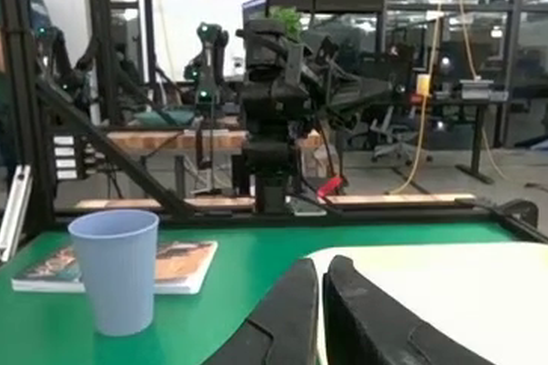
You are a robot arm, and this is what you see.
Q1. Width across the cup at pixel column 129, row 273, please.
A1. 6.6 cm

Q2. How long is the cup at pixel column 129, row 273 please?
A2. 12.3 cm

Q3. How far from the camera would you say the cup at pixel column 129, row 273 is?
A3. 45.7 cm

